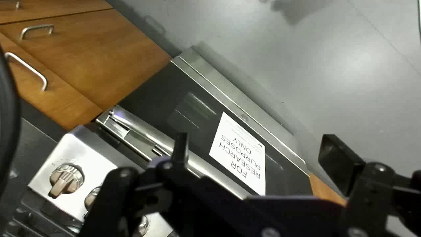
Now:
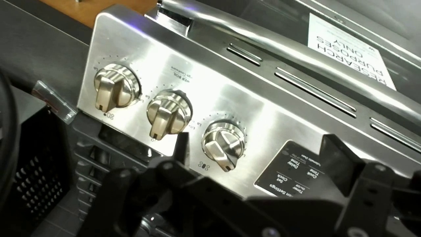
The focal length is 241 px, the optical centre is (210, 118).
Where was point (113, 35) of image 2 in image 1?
[73, 148]
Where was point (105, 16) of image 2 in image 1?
[70, 135]
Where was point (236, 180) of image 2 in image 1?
out of view
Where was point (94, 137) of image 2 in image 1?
[37, 209]
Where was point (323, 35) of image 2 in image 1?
[226, 134]
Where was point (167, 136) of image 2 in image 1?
hidden
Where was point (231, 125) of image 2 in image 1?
hidden
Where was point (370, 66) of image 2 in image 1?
[253, 162]
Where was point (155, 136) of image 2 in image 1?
hidden
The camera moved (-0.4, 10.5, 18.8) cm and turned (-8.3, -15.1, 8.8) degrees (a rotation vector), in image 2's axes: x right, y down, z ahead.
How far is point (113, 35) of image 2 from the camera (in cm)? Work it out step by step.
In image 1: (73, 148)
Lens distortion: small
With the camera's turn undone = (73, 148) rotated by (8.3, 15.1, -8.8) degrees = (151, 125)
Disparity in y = 125 - 35 = 90 px
Pixels from centre = 125 - 118 = 7 px
Depth = (focal length * move down - pixels from centre * move ahead) / disparity = (241 * 10.5 - 7 * 18.8) / 90 = (2530.5 - 131.6) / 90 = 2398.9 / 90 = 26.7 cm
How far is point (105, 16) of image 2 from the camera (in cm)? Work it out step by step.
In image 1: (70, 135)
Lens distortion: small
With the camera's turn undone = (70, 135) rotated by (8.3, 15.1, -8.8) degrees = (147, 114)
Disparity in y = 114 - 16 = 98 px
Pixels from centre = 114 - 118 = -4 px
Depth = (focal length * move down - pixels from centre * move ahead) / disparity = (241 * 10.5 - (-4) * 18.8) / 98 = (2530.5 - (-75.2)) / 98 = 2605.7 / 98 = 26.6 cm
